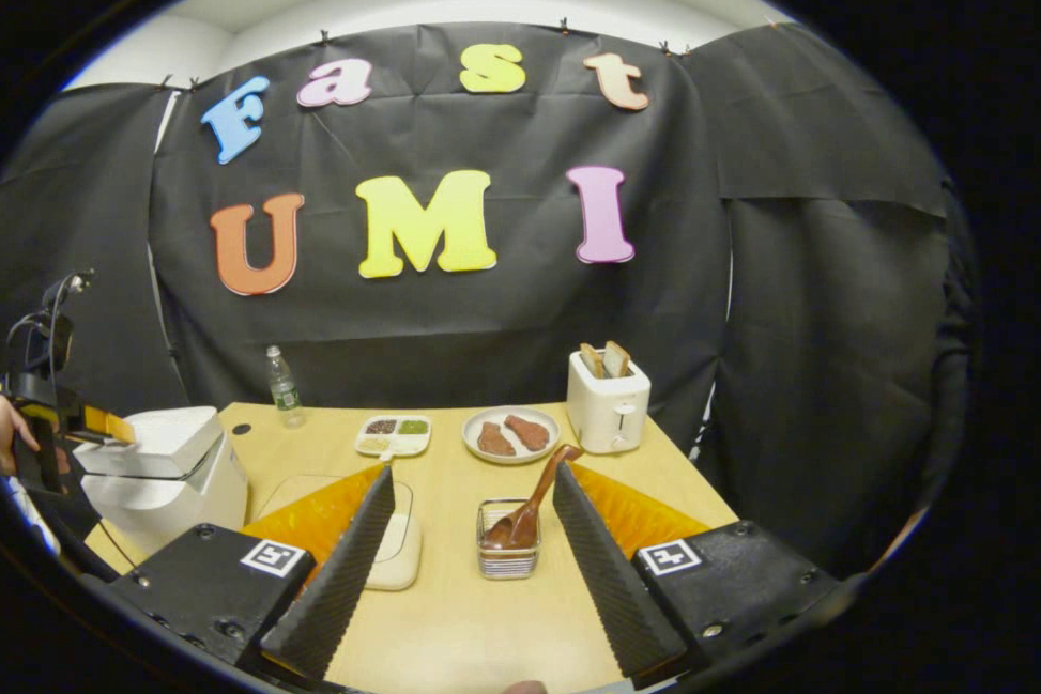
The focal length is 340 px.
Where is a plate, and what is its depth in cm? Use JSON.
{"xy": [494, 414], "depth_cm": 76.1}
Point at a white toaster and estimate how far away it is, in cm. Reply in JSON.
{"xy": [609, 401], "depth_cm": 56.1}
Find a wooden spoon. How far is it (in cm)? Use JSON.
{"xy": [508, 535], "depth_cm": 33.6}
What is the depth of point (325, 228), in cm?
80.3
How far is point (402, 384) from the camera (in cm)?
91.0
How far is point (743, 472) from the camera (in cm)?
76.0
